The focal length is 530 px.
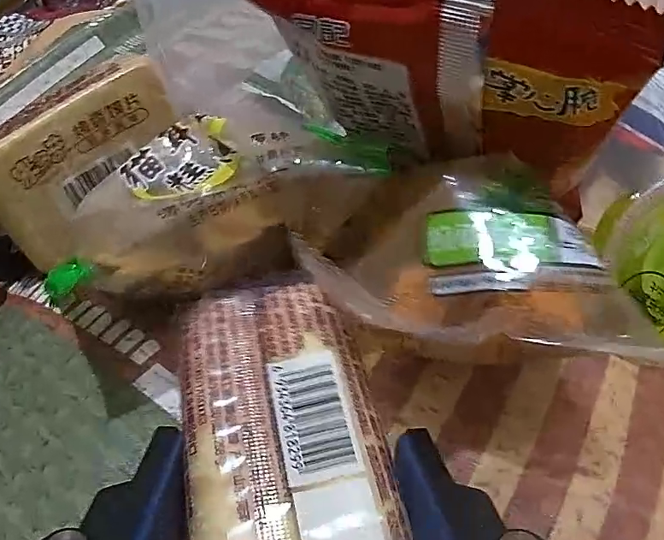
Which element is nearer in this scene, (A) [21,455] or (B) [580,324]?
(B) [580,324]

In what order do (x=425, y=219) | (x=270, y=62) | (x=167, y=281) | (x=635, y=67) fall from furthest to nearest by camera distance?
(x=270, y=62)
(x=167, y=281)
(x=425, y=219)
(x=635, y=67)

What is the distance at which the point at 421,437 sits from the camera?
0.338 feet

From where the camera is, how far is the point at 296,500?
9.1cm

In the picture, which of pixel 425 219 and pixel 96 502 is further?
pixel 425 219

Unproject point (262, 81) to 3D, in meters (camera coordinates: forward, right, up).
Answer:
(0.205, -0.027, 0.077)

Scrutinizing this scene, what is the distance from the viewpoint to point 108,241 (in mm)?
130

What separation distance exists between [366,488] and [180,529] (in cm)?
3.7

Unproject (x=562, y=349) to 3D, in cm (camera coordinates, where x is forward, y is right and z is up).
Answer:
(9.0, 4.3, -1.4)

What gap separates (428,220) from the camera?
10.3 centimetres

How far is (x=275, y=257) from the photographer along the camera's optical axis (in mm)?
134

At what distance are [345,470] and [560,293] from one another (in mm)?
52

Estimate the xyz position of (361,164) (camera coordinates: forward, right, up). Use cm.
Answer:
(12.3, 0.7, 2.5)

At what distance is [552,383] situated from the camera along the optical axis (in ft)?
0.432

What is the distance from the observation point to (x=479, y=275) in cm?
9.4

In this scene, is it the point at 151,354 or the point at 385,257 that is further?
the point at 151,354

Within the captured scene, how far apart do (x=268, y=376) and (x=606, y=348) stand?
7.0 centimetres

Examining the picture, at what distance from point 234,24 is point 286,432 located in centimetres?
15.7

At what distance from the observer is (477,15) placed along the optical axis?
3.28 inches

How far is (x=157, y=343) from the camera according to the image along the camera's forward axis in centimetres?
14.1

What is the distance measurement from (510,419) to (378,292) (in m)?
0.052

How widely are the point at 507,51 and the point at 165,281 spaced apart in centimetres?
9.5

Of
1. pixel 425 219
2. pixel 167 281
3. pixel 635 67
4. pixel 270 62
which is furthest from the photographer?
pixel 270 62
